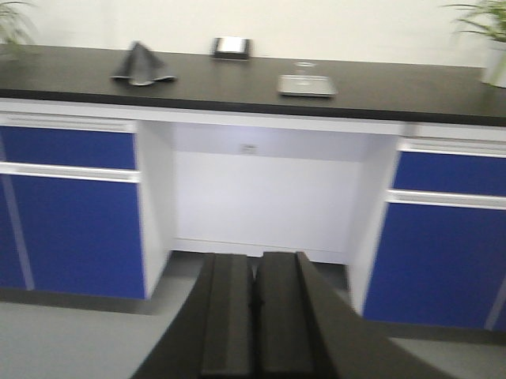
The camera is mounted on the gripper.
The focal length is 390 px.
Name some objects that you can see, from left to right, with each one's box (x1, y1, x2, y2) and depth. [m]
blue cabinet: [11, 175, 145, 298], 1.205 m
gray cone-shaped object: [111, 42, 176, 86], 1.108 m
blue cabinet: [364, 204, 506, 328], 1.134 m
green potted plant: [450, 0, 506, 88], 1.476 m

